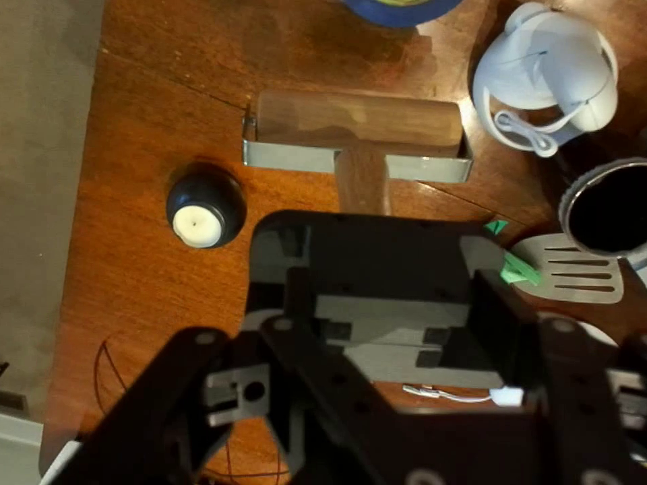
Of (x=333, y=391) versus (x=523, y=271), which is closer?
(x=333, y=391)

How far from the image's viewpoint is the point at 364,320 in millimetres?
155

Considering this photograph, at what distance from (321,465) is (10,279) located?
1.75 metres

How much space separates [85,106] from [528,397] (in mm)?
1296

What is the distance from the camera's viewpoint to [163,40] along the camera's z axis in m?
0.37

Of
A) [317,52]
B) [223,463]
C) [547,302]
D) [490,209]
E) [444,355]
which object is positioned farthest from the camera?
[223,463]

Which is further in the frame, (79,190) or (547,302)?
(547,302)

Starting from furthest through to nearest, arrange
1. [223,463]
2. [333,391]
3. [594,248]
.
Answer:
[223,463], [594,248], [333,391]

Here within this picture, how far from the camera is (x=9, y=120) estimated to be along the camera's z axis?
121.7 centimetres

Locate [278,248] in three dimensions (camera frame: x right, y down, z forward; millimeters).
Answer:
(-16, 2, 172)

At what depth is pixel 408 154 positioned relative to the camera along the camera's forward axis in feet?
0.91

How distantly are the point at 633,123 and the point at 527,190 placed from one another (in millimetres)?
87

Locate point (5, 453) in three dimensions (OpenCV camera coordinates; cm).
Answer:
(-124.0, 82.4, 186.3)

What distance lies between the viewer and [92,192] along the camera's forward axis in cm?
45.2

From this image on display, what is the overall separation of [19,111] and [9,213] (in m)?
0.33

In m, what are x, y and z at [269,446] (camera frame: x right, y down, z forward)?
(-0.071, 0.267, 0.643)

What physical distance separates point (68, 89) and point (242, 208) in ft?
3.24

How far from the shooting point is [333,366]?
0.324 feet

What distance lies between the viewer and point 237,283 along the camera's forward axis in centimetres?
50.2

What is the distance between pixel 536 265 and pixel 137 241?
1.234 ft

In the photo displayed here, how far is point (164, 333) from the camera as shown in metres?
0.55

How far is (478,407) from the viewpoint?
56.7 centimetres

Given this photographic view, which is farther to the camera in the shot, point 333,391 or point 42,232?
point 42,232
